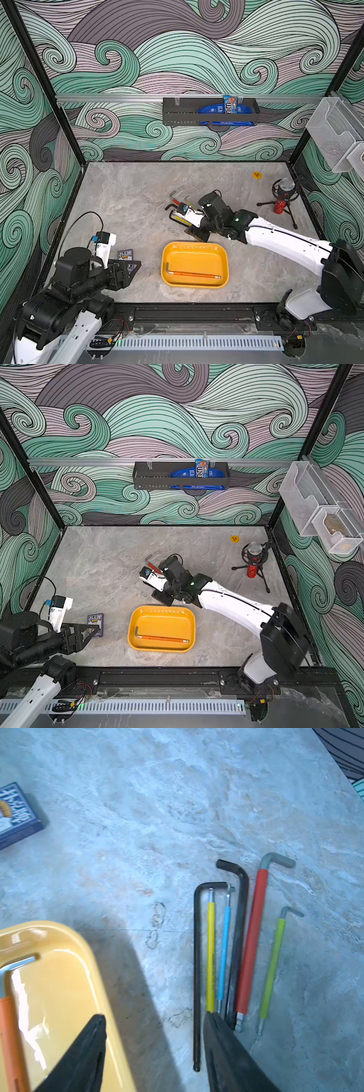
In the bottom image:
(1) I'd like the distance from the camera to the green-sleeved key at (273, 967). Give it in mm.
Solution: 274 mm
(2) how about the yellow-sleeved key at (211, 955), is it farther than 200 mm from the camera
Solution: yes
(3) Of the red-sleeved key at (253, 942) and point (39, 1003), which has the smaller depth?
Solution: point (39, 1003)
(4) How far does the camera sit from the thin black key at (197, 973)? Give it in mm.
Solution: 248 mm
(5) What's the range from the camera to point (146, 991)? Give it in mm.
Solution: 229 mm
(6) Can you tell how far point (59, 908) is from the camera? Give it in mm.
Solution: 222 mm
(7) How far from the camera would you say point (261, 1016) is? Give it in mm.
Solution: 259 mm
